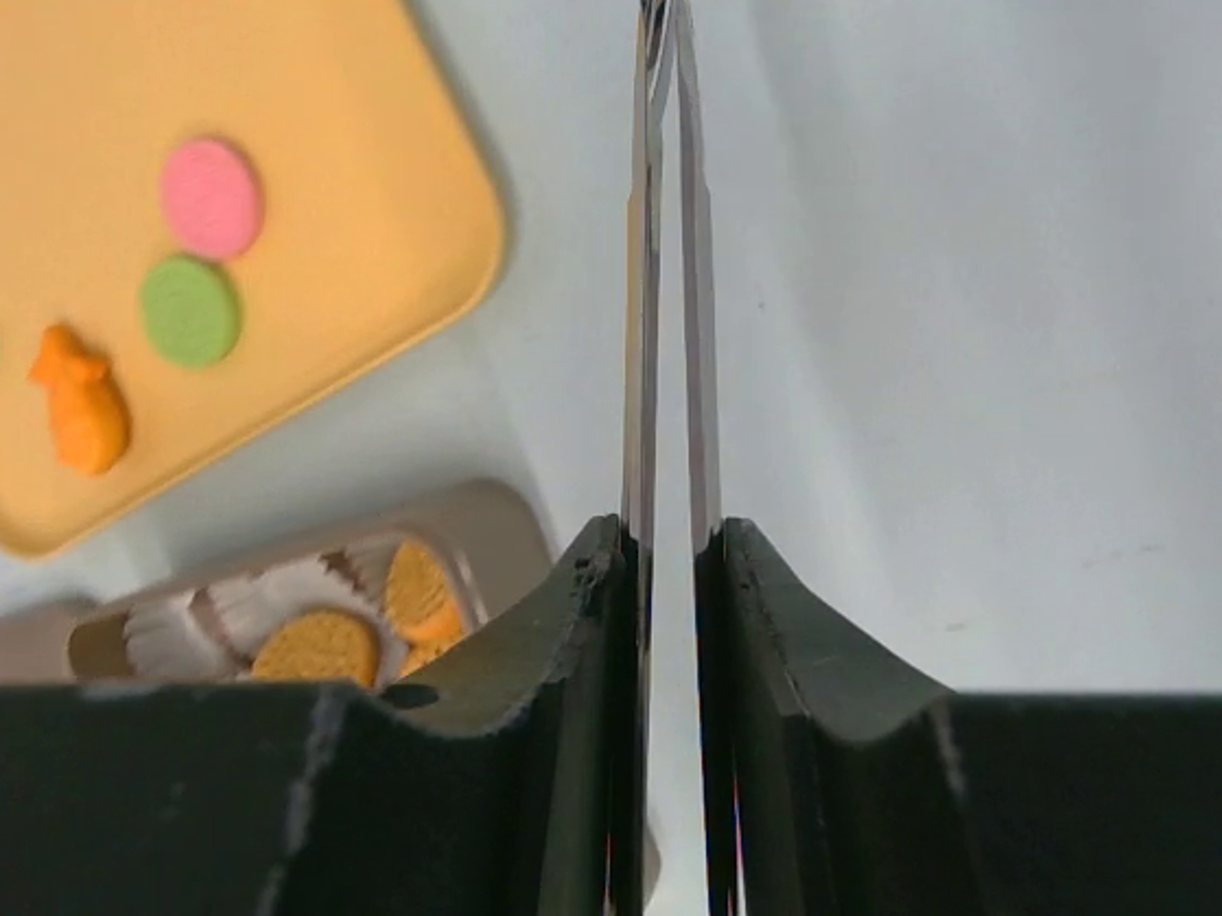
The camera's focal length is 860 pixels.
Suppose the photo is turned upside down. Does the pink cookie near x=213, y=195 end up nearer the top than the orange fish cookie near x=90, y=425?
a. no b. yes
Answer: a
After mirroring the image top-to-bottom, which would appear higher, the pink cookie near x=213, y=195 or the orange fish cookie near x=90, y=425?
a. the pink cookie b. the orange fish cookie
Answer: b
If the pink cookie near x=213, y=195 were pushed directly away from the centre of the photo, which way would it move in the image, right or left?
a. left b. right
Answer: a
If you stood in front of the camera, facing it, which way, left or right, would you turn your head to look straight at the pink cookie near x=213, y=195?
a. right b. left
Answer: a
